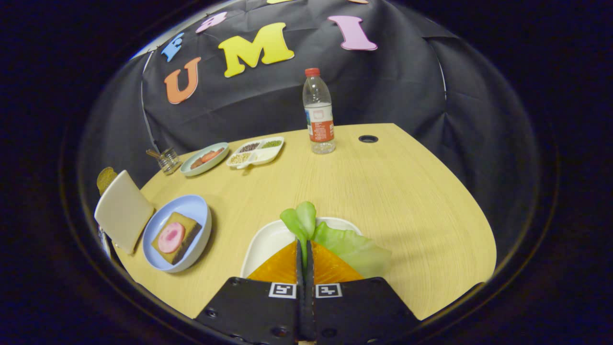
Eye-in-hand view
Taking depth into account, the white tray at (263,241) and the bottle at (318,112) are 289 mm apart.
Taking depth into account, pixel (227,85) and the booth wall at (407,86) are 839 mm apart.
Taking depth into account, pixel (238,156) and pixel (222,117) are 429 mm apart.
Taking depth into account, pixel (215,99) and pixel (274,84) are 328 mm apart.
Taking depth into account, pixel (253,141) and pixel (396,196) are 474 mm apart.
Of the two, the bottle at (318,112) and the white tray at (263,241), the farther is the bottle.
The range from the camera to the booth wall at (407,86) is 462 mm.
